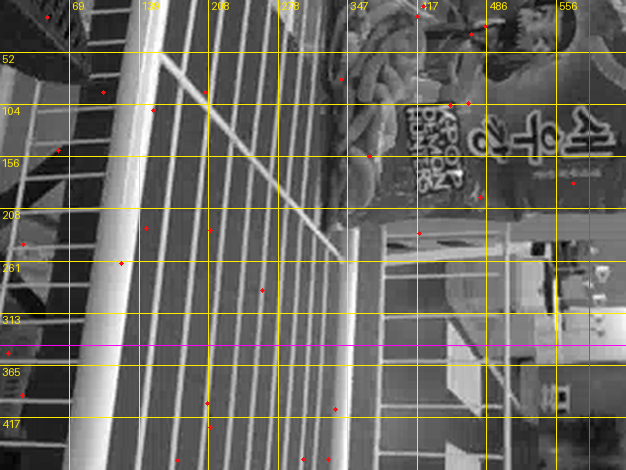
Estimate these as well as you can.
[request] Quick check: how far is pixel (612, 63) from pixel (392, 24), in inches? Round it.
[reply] 5 inches
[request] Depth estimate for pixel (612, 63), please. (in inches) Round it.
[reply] 17 inches
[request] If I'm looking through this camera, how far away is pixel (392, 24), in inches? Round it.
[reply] 19 inches
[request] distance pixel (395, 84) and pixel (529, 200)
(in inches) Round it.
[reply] 4 inches
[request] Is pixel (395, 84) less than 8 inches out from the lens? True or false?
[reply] False
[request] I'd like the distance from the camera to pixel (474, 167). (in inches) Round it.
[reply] 18 inches
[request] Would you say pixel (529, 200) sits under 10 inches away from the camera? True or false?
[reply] False
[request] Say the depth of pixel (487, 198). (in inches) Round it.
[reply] 18 inches
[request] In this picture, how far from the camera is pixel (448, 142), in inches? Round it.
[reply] 18 inches
